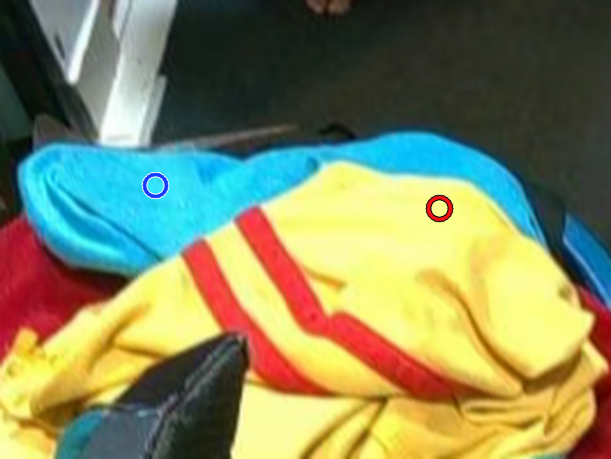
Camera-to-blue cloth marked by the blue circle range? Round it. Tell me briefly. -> Around 40 centimeters.
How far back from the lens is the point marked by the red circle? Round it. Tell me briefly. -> Around 35 centimeters.
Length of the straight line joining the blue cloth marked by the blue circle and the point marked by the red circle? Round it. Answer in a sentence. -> My estimate is 12 centimeters.
